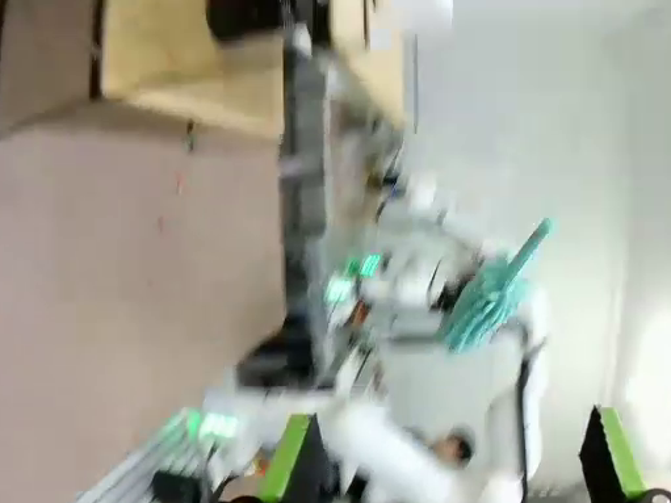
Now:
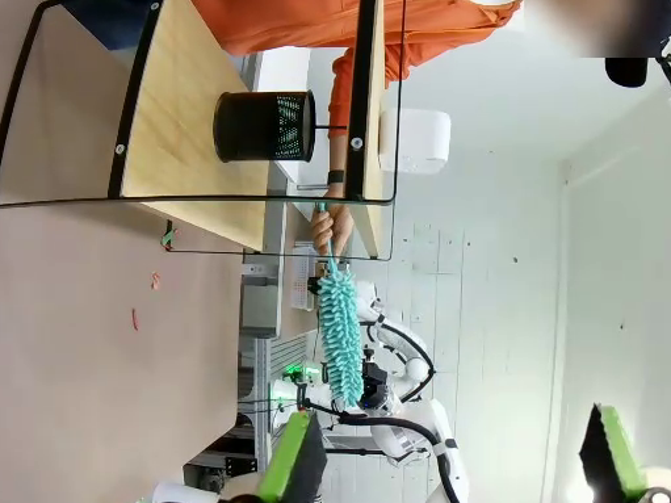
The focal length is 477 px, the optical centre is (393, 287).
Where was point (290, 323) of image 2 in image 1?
[343, 218]
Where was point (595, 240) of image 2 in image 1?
[651, 124]
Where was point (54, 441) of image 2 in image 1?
[82, 355]
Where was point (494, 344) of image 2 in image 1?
[553, 232]
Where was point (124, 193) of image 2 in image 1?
[105, 94]
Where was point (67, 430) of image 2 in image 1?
[96, 342]
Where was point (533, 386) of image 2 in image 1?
[594, 275]
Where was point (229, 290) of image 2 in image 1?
[265, 189]
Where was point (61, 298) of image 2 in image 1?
[76, 214]
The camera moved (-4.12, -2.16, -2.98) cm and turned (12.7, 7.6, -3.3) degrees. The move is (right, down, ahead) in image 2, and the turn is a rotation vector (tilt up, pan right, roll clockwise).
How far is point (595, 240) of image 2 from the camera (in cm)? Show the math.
Match in image 1: (651, 124)
Lens distortion: too large to triangulate
Depth by eye: about 314.5 cm
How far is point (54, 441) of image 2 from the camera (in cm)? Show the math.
Match in image 1: (82, 355)
Lens distortion: too large to triangulate
Depth by eye: about 40.7 cm
